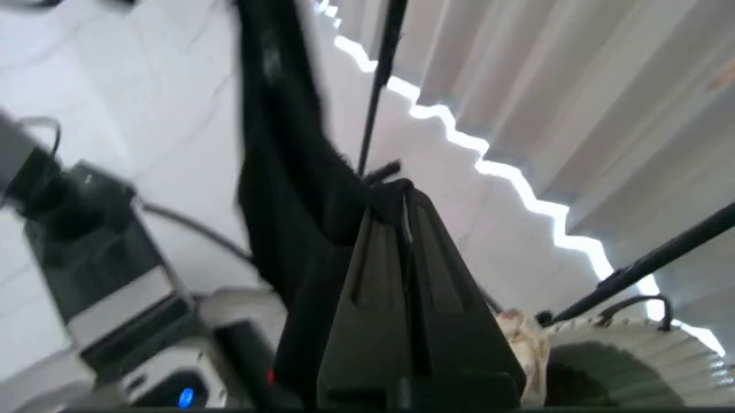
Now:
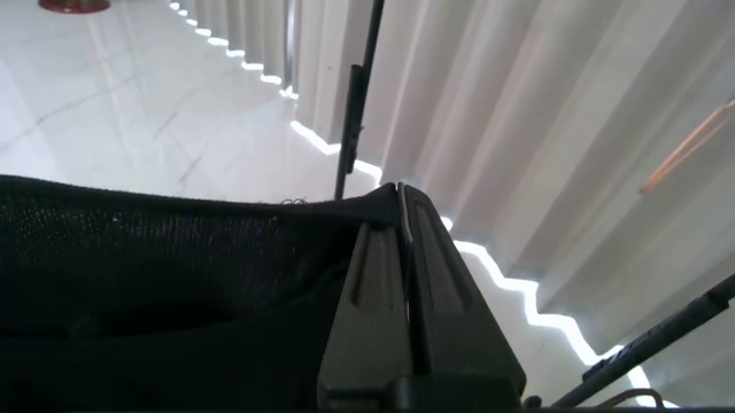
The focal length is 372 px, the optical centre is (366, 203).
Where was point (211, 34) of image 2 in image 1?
out of view
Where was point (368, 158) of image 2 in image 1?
[406, 76]
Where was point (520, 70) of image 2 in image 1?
out of view
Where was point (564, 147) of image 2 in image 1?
[617, 63]
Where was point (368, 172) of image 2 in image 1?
[404, 94]
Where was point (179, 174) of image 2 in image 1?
[212, 88]
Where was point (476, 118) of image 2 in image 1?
[523, 31]
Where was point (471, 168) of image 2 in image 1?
[512, 86]
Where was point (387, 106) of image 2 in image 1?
[428, 18]
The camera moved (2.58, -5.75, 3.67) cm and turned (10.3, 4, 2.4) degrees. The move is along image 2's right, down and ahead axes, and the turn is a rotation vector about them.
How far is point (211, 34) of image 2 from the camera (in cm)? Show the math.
Same point in image 1: out of view, so can't triangulate
Depth by eye: about 237.5 cm
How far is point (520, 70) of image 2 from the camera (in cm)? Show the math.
Same point in image 1: out of view, so can't triangulate
Depth by eye: about 107.1 cm
